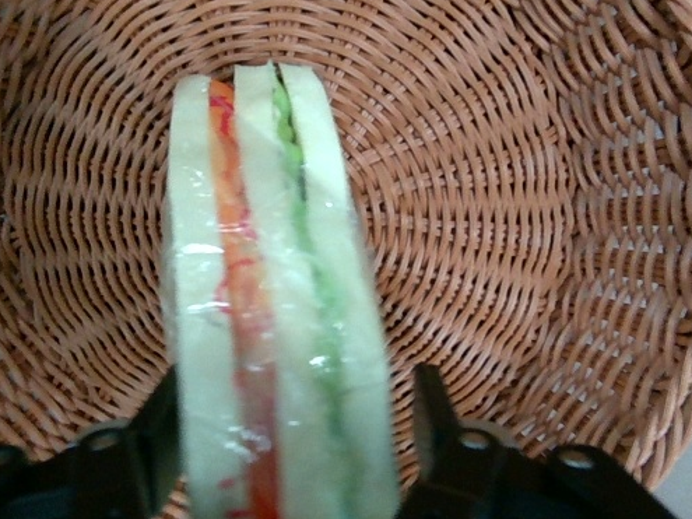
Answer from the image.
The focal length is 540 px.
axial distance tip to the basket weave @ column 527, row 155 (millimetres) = 43
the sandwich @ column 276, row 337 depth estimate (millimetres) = 120
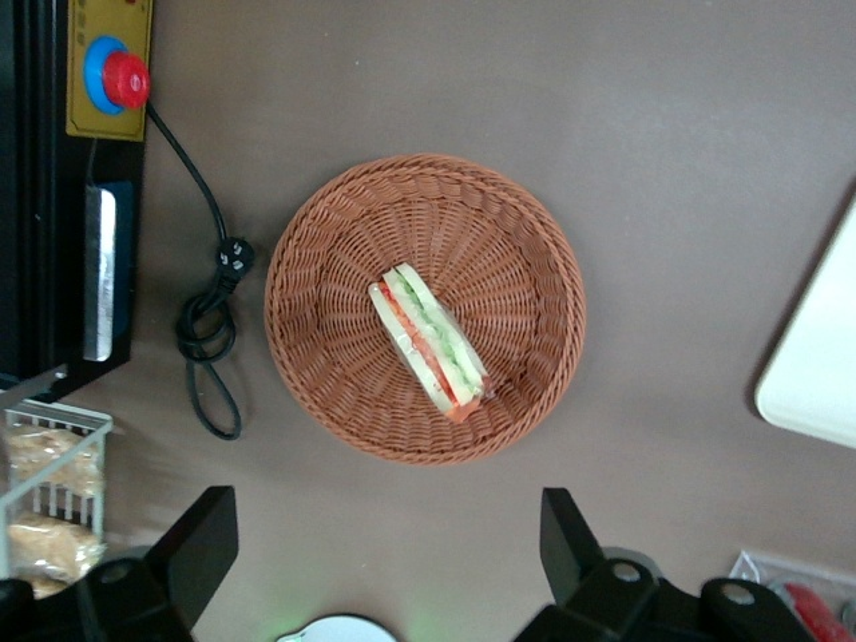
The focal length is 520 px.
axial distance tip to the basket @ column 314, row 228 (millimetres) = 323
